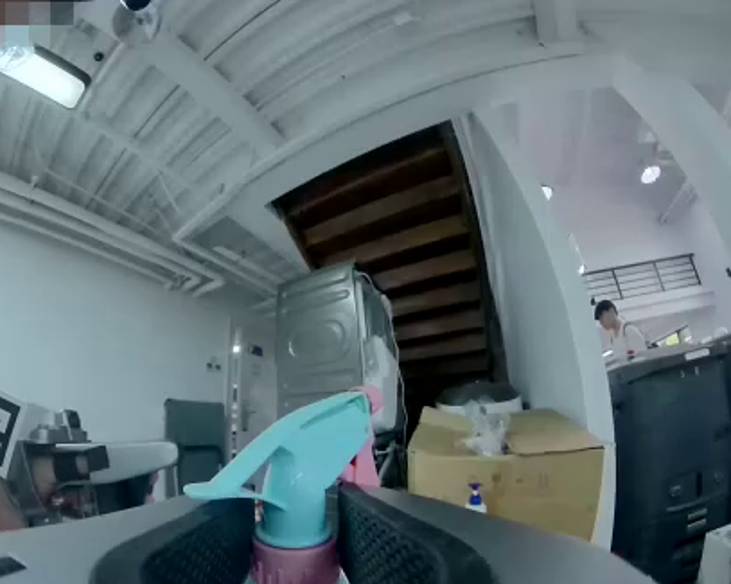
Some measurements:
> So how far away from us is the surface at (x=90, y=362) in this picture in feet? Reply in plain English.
Approximately 4.4 feet.
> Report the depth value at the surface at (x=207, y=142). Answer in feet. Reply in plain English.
Around 4.9 feet.
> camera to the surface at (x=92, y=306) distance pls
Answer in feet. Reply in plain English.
4.8 feet from the camera.
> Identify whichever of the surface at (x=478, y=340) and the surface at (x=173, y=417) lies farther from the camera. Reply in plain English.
The farther one is the surface at (x=478, y=340).
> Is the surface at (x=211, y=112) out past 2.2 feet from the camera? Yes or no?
yes
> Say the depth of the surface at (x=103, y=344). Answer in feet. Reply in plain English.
4.8 feet.
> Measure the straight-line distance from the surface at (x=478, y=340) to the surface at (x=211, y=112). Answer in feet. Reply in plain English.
I get 8.6 feet.
